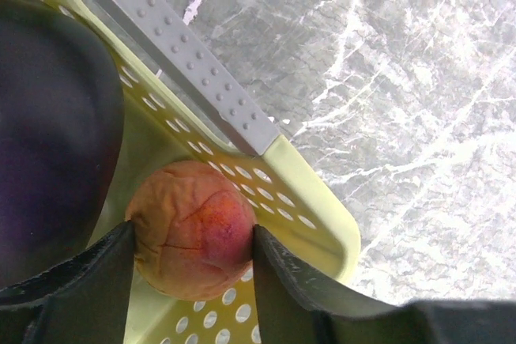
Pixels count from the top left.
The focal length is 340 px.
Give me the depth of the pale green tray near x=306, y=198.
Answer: Roughly 4.7in.
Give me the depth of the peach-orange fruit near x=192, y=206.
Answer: Roughly 5.2in.
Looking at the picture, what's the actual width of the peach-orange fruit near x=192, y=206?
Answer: roughly 2.2in
